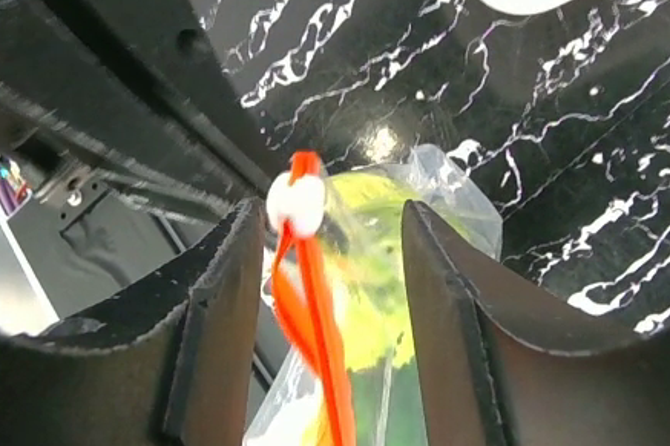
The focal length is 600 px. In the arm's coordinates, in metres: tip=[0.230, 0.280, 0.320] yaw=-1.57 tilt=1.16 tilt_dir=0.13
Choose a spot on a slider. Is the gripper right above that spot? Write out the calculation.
Slider: pixel (296, 201)
Going straight down, the gripper lands at: (458, 267)
Error right in the picture ≈ -0.013 m
Error up in the picture ≈ 0.004 m
Picture right, in the arm's axes = (cos(yaw), sin(yaw)) = (cos(-1.57), sin(-1.57)) = (0.001, -1.000)
Picture up, in the arm's axes = (-sin(yaw), cos(yaw)) = (1.000, 0.001)
Move = error right × picture right + error up × picture up = -0.013 × (0.001, -1.000) + 0.004 × (1.000, 0.001) = (0.004, 0.013) m
New position = tip + move = (0.230, 0.280) + (0.004, 0.013) = (0.234, 0.293) m
Length of the move = √(0.004² + 0.013²) = 0.014 m
Lined up (within 0.02 m)? 0.014 < 0.02, so yes
